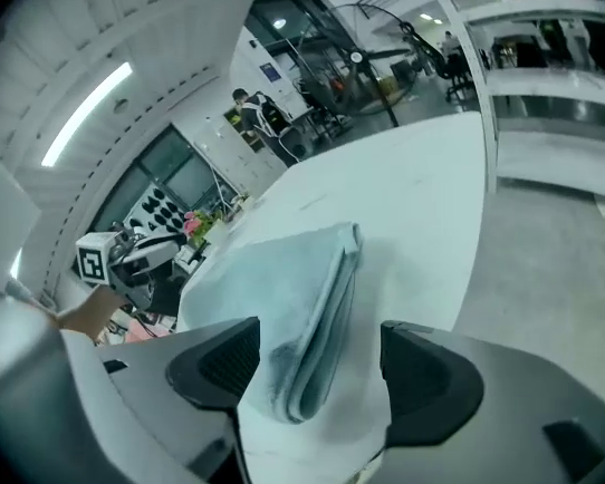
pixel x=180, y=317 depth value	40 cm
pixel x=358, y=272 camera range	14 cm
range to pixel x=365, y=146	35 cm
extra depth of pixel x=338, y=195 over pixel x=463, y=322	20 cm
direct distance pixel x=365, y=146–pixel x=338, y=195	19 cm
